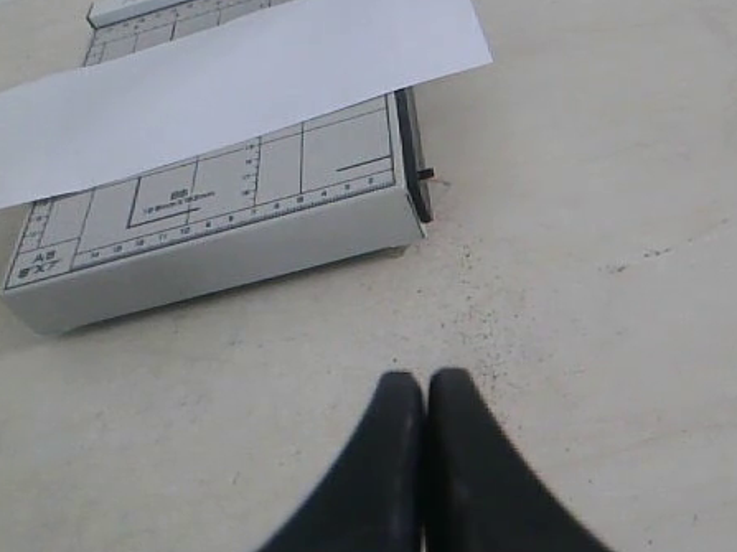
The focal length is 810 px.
Operator: Give the depth of the spot at (x=178, y=35) relative to the camera. No need to be exact.
Robot: 45 centimeters
Operator: Say whether the spot at (x=576, y=68) is located less than 20 centimeters from the camera that shot this. Answer yes or no.
Robot: no
Operator: What is the depth separation between the spot at (x=619, y=102) and the spot at (x=289, y=17), the farther of the two? No need to be exact.
Robot: 6 centimeters
Operator: What depth would a depth sensor at the camera report for the spot at (x=286, y=215)? No need to be exact.
Robot: 33 centimeters
Operator: Using depth, how far is the spot at (x=178, y=35) from the spot at (x=638, y=94)? No need to be exact.
Robot: 25 centimeters
Operator: Depth to the spot at (x=510, y=5), please. No need to be exact.
Robot: 44 centimeters
